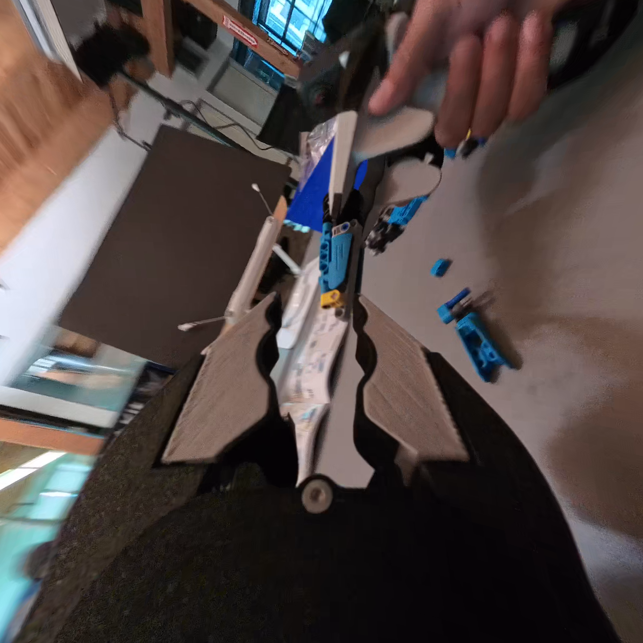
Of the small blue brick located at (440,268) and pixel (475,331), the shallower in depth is pixel (475,331).
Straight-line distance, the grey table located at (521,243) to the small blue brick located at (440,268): 6.3 cm.
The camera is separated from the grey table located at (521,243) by 17.8 cm.
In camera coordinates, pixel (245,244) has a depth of 50.5 cm.
